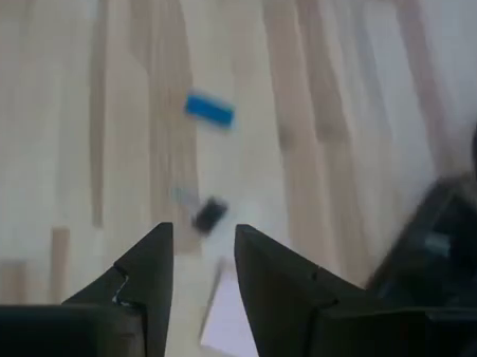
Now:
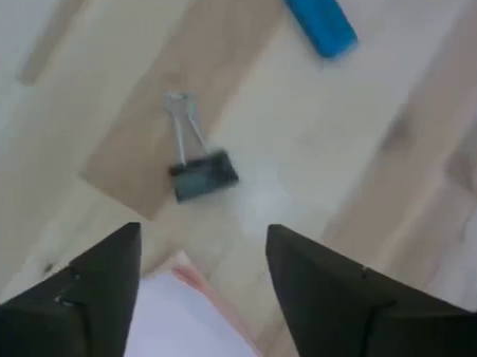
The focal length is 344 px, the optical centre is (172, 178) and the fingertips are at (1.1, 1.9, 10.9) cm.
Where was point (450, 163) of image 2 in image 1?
[318, 134]
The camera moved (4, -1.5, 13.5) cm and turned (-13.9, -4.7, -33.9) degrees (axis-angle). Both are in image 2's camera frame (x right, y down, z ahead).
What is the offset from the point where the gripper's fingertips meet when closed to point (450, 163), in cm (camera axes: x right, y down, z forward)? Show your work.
Match in image 1: (318, 134)
Lens distortion: small
With the camera's turn undone = (318, 134) rotated by (13.9, 4.7, 33.9) degrees = (381, 153)
Shift in x = 381 - 450 = -69 px
Pixels from centre = 381 - 172 = 209 px
Depth = (focal length * move right - pixels from centre * move ahead) / shift = (344 * 4 - 209 * 13.5) / (-69) = (1376 - 2821.5) / (-69) = -1445.5 / (-69) = 20.9 cm
Right of the camera ≈ 17.1 cm
Down from the camera ≈ -1.0 cm
Offset = (right, down, depth) - fingertips = (17.1, -1.0, 20.9) - (1.1, 1.9, 10.9) = (16.0, -2.9, 10.0) cm
Would closing now pinch that exact spot? no
